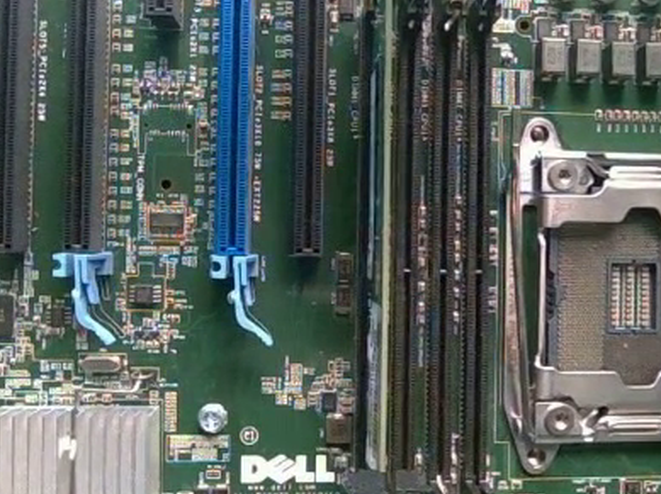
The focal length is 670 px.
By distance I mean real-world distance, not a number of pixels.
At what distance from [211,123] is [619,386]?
0.459ft

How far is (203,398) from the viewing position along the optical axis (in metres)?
0.192

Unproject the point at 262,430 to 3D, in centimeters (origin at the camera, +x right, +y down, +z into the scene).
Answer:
(-1.9, 5.2, 19.2)

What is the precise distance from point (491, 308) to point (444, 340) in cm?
1.7

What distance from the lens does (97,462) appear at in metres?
0.184

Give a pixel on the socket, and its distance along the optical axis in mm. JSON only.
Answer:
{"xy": [636, 270], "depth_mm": 194}

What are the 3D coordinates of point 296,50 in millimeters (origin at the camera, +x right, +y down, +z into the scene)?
(-9, -55, 187)

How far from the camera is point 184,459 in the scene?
0.628 feet

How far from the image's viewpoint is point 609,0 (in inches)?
7.61

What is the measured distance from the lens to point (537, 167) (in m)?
0.192

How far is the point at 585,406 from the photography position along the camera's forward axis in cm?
19.0

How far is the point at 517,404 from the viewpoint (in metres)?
0.192

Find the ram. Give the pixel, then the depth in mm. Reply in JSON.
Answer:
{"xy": [378, 228], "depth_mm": 190}

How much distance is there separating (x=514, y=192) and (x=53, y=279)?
133 millimetres

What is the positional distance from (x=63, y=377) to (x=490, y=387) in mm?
121

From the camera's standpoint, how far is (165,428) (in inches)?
7.52
